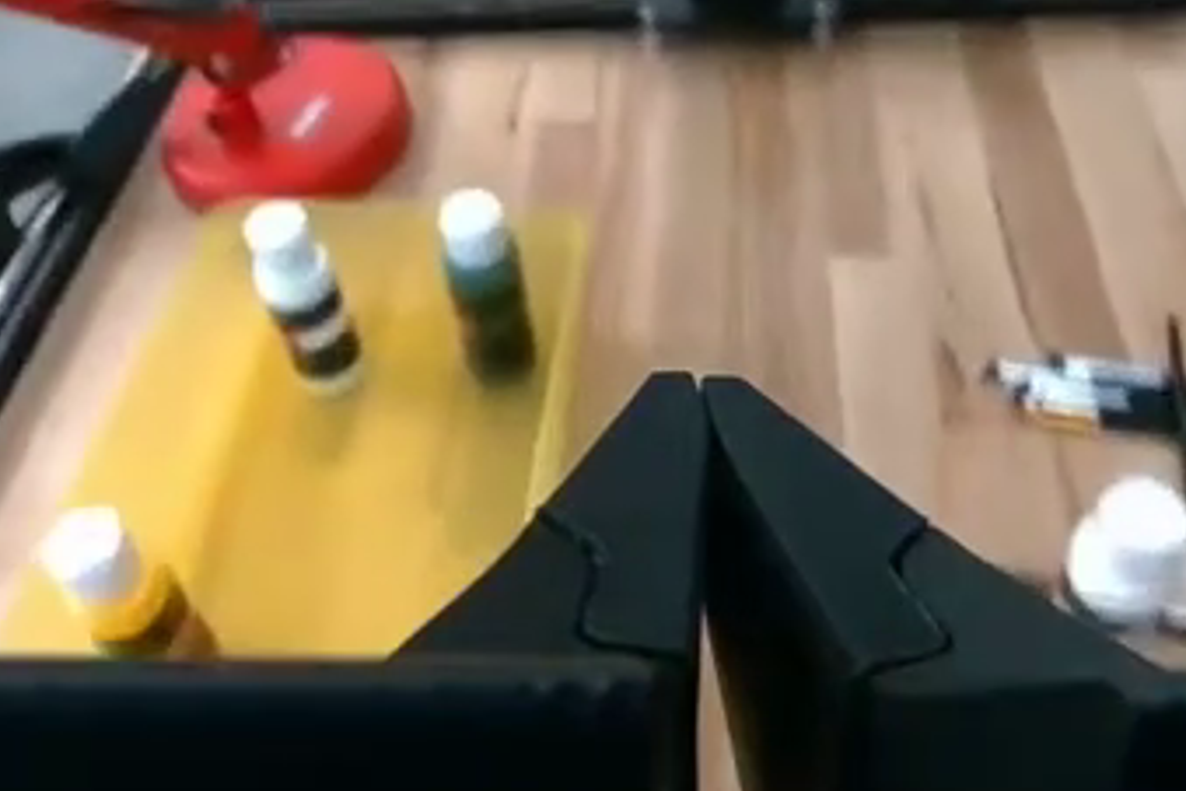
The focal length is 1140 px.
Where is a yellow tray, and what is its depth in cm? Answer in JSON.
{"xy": [327, 509], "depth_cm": 50.1}
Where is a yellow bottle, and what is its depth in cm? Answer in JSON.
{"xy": [124, 589], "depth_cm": 38.7}
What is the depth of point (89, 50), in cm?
233.0
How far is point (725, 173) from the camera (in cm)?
63.4
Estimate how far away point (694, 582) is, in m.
0.068
